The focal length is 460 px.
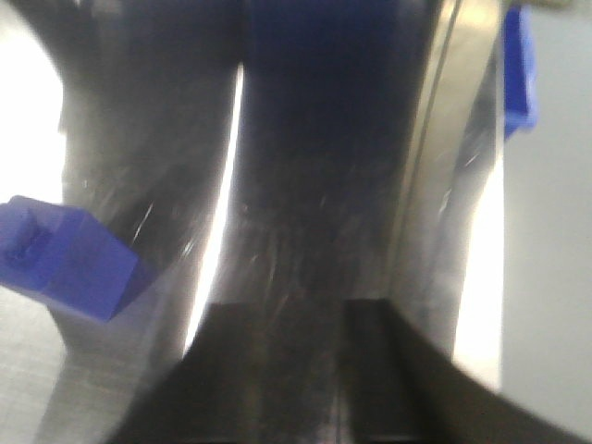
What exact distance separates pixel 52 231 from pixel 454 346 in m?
0.225

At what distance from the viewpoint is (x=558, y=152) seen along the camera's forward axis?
1.214 metres

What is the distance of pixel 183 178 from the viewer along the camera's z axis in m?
0.333

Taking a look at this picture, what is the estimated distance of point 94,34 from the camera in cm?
42.0

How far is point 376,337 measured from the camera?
9.5 centimetres

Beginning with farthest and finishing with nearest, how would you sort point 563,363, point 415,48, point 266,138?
point 563,363
point 415,48
point 266,138

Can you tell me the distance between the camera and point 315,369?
25.8 centimetres

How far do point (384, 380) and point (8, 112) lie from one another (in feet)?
1.328

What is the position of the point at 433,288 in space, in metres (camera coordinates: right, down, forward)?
(0.084, 0.051, 0.279)

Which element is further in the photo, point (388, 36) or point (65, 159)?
point (388, 36)

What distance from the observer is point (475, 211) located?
0.991 feet

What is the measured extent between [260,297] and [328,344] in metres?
0.051

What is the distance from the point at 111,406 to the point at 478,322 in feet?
0.710

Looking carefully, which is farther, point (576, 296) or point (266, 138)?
point (576, 296)

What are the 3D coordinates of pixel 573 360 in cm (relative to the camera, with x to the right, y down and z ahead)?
(61.0, 34.3, 101.1)

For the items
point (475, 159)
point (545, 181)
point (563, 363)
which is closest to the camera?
point (475, 159)

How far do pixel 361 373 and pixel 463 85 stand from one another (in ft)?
1.059

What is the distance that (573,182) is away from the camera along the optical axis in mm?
1183

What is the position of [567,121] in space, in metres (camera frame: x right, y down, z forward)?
(0.726, -0.222, 1.234)

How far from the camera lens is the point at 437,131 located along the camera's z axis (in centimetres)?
33.9

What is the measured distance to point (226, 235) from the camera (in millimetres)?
307

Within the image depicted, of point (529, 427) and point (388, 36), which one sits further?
point (388, 36)

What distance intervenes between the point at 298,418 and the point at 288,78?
0.845 feet
